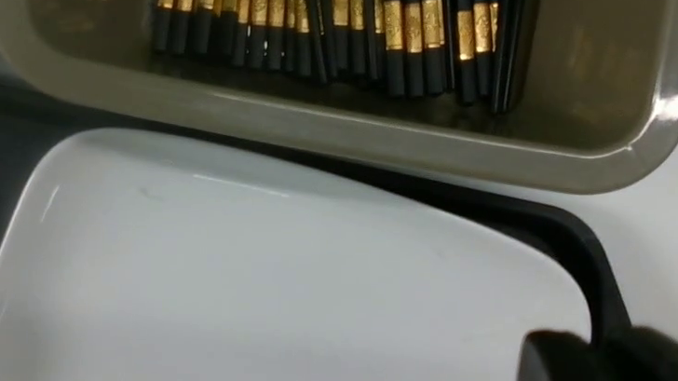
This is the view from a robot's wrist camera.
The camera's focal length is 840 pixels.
**Is the distance from the camera to the point at x=102, y=68 greater than the distance to the point at x=578, y=113? Return a boolean.**
False

**I need the actual distance from the point at x=358, y=149 to the point at x=102, y=68, not the on-screen one. Report lengths in m. No need to be exact.**
Roughly 0.09 m.

**the depth at the point at x=533, y=279, in m? No need to be exact.**
Roughly 0.35 m.

**Which is the more distant of the point at x=508, y=333 and the point at x=358, y=149?**
The point at x=508, y=333.

**What distance separates the point at x=388, y=255 from the camera, in m? No need to be exact.**
Roughly 0.35 m.

**how far away is the point at x=240, y=28 from the camera in this shot
Report lengths in m. No need to be exact.**
Roughly 0.34 m.

